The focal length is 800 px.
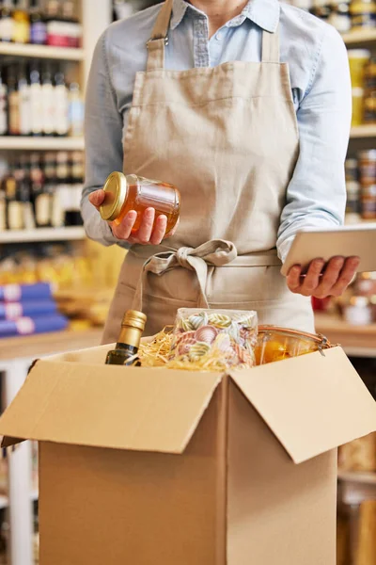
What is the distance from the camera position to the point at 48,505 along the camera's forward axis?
2.91 feet

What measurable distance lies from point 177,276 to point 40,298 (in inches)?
51.9

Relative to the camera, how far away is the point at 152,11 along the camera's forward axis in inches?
60.4

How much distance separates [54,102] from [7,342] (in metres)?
1.02

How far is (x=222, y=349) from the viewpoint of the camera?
2.84 feet

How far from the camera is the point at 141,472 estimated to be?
0.83 m

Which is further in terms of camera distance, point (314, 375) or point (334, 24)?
point (334, 24)

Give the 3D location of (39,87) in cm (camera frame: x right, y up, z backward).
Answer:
(-55, 72, -297)

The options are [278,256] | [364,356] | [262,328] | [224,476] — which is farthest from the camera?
[364,356]

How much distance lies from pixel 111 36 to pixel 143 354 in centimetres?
78

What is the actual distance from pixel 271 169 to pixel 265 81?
6.2 inches

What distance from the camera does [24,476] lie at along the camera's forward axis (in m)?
2.53

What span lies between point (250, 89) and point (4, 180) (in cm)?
173

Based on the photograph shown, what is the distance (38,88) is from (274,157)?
5.89 feet

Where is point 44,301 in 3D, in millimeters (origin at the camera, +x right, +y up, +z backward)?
(-469, -63, -2623)

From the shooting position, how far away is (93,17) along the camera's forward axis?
3059 millimetres

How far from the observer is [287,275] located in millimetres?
1168

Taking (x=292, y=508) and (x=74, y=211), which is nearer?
(x=292, y=508)

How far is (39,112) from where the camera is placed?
2.97m

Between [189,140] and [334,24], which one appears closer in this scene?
[189,140]

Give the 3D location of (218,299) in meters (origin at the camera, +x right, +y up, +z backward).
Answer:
(0.05, -0.03, -1.39)

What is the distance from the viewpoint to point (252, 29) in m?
1.43

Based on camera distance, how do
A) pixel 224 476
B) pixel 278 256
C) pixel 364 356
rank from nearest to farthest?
pixel 224 476
pixel 278 256
pixel 364 356
